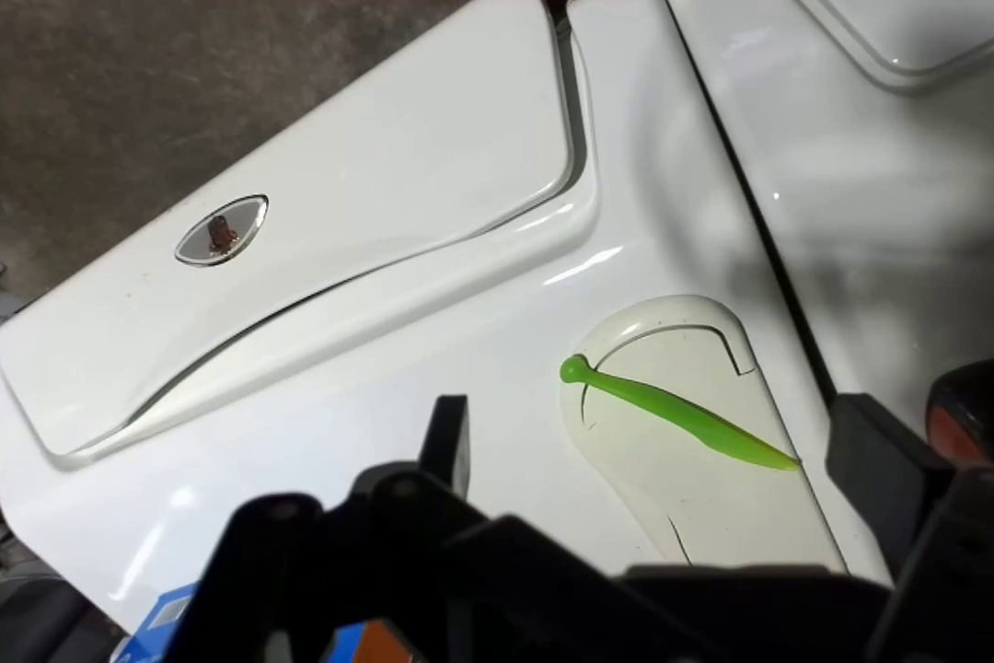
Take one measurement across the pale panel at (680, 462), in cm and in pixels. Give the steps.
Actual span ≈ 12.7 cm
Edge pixels: (614, 491), (781, 419)
Span in the image = √((781 − 614)² + (491 − 419)²) = 182 px
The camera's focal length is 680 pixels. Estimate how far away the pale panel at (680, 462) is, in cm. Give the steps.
Distance from the camera = focal length × actual span ÷ span in the image = 680 × 12.7 ÷ 182 = 47.5 cm
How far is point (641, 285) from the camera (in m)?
0.415
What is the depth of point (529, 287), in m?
0.431
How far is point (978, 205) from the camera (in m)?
0.371
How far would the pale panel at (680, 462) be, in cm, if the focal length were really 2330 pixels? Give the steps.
Distance from the camera = focal length × actual span ÷ span in the image = 2330 × 12.7 ÷ 182 = 162.6 cm
